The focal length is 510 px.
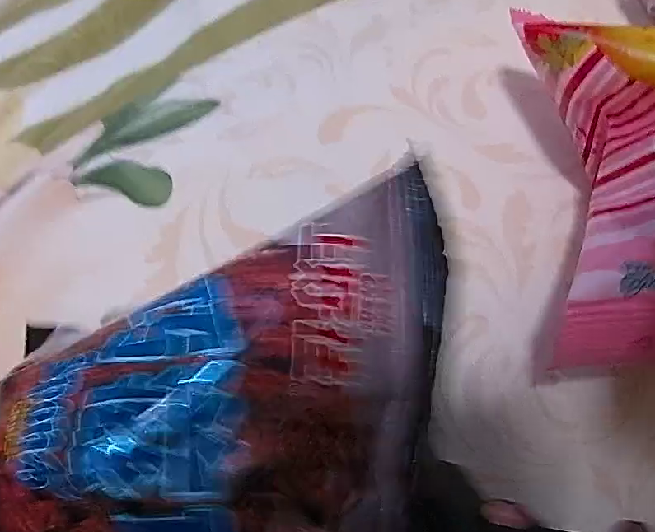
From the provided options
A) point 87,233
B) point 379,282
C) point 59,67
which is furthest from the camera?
point 59,67

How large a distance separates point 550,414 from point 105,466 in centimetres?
12.0

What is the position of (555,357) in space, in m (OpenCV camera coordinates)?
(0.067, 0.025, 0.135)

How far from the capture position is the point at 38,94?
434mm

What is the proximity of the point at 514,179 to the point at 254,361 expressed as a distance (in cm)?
12.3

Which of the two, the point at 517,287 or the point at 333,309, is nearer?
the point at 333,309

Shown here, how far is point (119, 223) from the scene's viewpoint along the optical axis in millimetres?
161

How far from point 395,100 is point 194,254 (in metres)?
0.088

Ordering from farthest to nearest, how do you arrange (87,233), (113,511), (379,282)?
(87,233), (379,282), (113,511)

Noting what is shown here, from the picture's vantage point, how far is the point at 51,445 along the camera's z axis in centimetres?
6.4

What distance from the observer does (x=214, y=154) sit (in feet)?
0.555

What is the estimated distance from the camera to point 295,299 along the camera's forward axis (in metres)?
0.077

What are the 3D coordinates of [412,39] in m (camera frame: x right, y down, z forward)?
(0.037, -0.088, 0.186)

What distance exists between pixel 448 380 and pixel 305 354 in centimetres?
7.9

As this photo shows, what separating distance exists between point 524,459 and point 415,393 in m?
0.077

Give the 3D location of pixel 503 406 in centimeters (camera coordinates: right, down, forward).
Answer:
(5.1, 3.8, 13.4)

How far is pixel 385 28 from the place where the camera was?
193 millimetres

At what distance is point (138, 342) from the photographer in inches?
2.91

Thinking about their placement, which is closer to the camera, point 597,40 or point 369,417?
point 369,417

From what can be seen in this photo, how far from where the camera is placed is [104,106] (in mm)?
422

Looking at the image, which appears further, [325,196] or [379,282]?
[325,196]

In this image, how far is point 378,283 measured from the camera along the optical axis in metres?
0.080

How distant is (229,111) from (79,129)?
1.018 ft
